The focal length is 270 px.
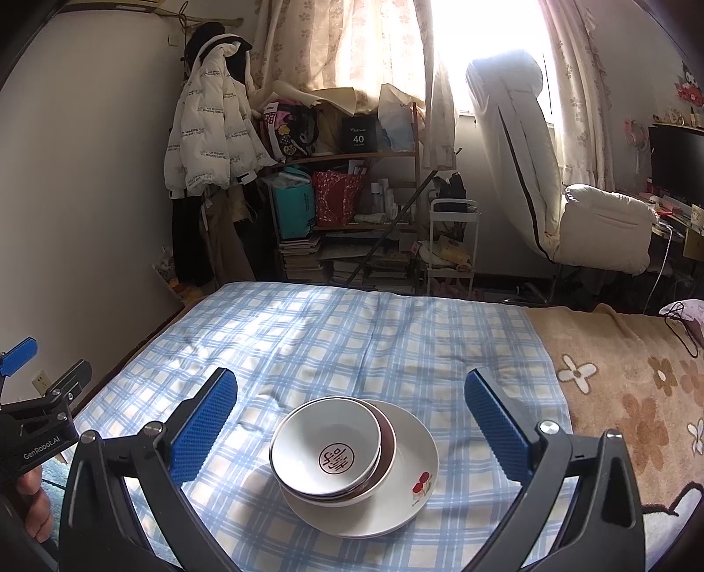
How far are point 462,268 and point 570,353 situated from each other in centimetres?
59.9

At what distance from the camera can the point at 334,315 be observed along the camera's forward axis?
1.872 ft

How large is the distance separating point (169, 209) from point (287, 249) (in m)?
0.723

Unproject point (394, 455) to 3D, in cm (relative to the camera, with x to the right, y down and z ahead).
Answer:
(4.2, 16.1, 23.1)

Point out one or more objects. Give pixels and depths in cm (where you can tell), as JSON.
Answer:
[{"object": "brown-rimmed bowl", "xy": [386, 445], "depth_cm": 23.7}, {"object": "cluttered shelf", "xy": [347, 211], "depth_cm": 118.5}, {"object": "brown flowered blanket", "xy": [624, 378]}, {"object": "white plate", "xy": [413, 461], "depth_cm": 27.7}, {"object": "cream recliner", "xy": [585, 219]}, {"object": "white bowl", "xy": [328, 445], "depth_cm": 27.5}]

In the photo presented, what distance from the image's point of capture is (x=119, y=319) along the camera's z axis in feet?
3.146

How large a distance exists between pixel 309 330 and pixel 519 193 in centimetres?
74.5

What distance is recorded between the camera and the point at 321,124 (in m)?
1.030

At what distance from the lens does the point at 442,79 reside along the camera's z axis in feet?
2.694

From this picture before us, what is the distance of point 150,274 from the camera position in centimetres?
111.9

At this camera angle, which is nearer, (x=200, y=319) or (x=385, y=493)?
(x=385, y=493)

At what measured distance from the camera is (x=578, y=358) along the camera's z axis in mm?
370

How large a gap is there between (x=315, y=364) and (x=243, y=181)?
0.910 m

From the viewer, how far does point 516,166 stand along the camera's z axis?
0.647 metres

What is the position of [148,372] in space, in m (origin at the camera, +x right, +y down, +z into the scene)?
(-0.424, 0.169, 0.435)

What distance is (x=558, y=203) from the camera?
61.2 centimetres

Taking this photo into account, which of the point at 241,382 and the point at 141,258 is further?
the point at 141,258

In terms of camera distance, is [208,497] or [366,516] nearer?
[366,516]
